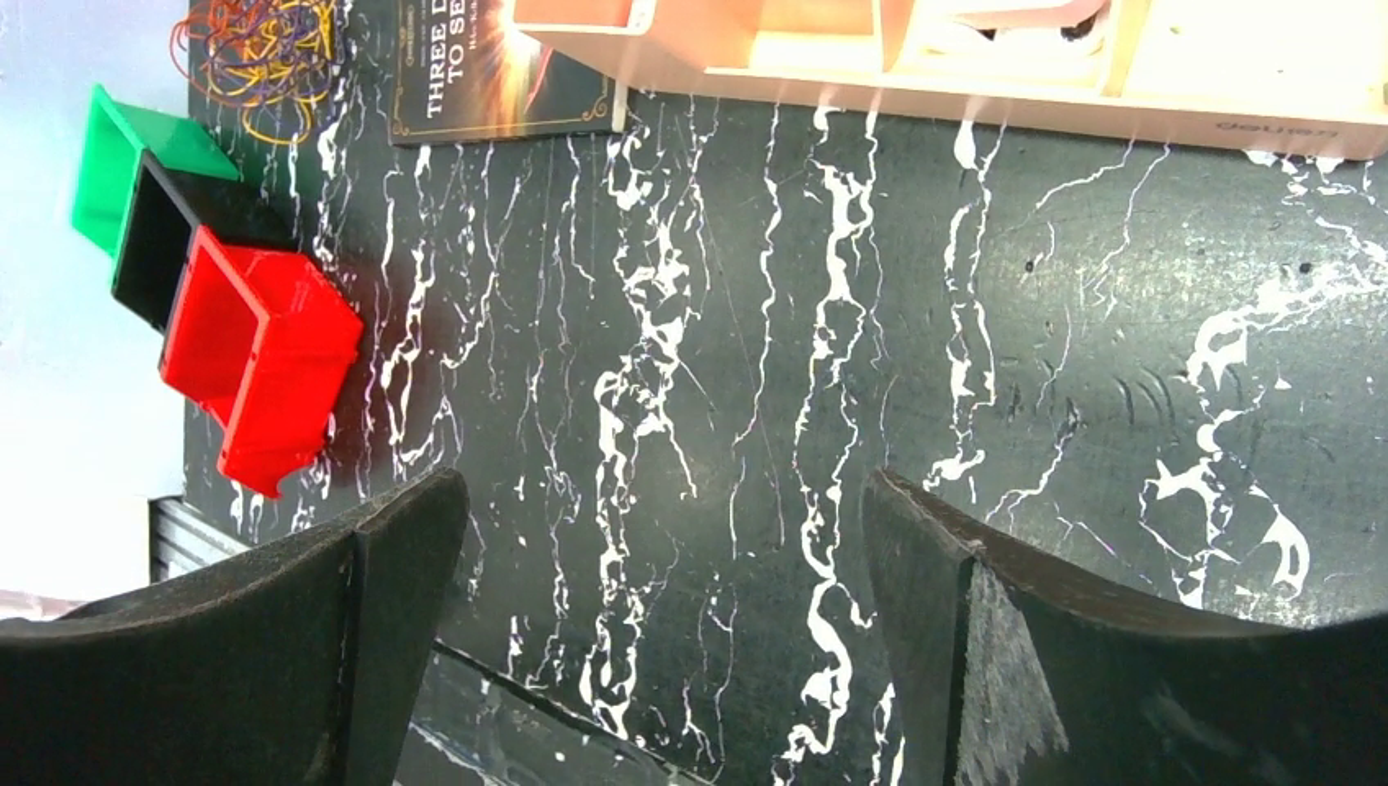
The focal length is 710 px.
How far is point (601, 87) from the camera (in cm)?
39.4
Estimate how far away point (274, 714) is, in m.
0.08
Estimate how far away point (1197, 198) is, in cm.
25.6
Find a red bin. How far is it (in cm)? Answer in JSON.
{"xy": [262, 334], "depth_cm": 47.7}
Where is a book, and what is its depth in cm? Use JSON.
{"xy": [488, 85], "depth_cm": 44.4}
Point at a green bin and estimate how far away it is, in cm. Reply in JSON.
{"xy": [128, 130], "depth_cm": 58.7}
